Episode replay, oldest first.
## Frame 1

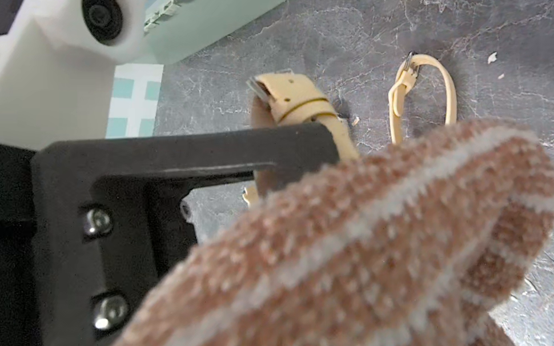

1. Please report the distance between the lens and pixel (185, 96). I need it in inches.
21.3 inches.
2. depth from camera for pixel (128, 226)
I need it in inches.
4.4 inches.
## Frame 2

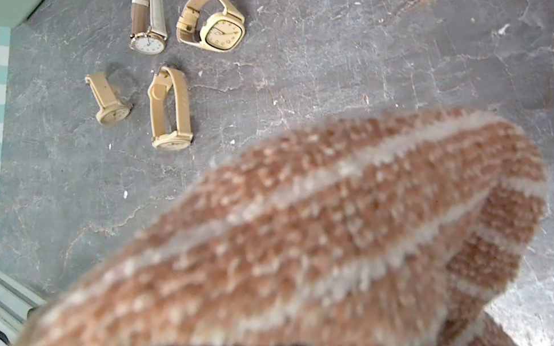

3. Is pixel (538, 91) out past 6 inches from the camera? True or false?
True.
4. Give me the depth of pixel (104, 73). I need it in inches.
19.4 inches.
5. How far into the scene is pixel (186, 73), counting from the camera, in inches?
15.7 inches.
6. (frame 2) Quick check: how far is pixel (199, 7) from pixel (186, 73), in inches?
2.5 inches.
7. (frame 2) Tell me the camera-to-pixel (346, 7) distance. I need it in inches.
10.9 inches.
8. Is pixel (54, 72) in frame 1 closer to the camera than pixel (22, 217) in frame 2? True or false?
True.
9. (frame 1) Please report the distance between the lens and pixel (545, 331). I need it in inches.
8.2 inches.
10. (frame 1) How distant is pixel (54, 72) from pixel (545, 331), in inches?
10.3 inches.
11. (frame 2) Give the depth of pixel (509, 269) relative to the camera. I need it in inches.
3.6 inches.
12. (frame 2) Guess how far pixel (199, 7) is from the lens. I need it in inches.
15.0 inches.
